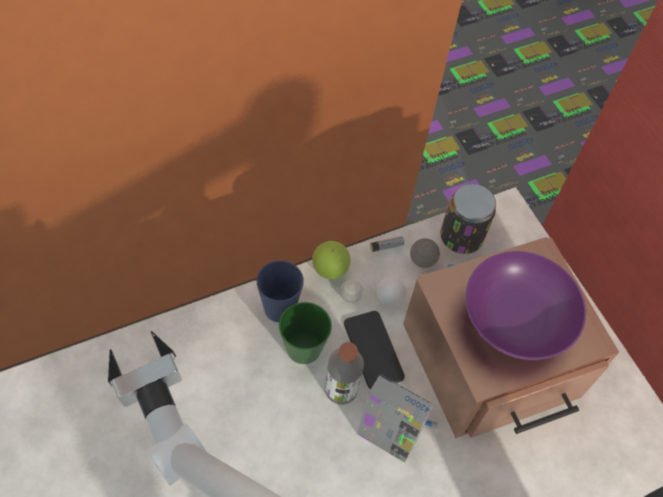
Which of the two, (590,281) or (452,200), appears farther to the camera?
(590,281)

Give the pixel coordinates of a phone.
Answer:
(374, 347)

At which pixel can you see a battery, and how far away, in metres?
[387, 243], 1.574 metres

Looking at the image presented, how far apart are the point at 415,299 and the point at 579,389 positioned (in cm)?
31.5

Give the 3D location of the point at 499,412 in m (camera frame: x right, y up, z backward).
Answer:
(0.270, -0.264, -1.309)

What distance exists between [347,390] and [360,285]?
0.725 feet

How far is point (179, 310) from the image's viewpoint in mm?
1494

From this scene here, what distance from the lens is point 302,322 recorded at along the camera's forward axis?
145.6cm

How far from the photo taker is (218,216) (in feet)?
6.323

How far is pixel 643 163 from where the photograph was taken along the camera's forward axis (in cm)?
152.8

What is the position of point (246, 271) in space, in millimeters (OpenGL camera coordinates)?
(-230, -62, -2203)

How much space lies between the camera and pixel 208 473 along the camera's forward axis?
3.549ft

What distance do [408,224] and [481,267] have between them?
1055 millimetres

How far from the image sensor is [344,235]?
2.274m

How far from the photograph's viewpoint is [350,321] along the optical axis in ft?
4.898

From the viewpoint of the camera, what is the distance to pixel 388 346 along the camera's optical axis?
1.472m

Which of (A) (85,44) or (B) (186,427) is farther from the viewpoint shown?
(A) (85,44)

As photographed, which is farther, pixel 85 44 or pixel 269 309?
pixel 269 309

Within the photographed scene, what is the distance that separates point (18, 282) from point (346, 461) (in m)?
0.888
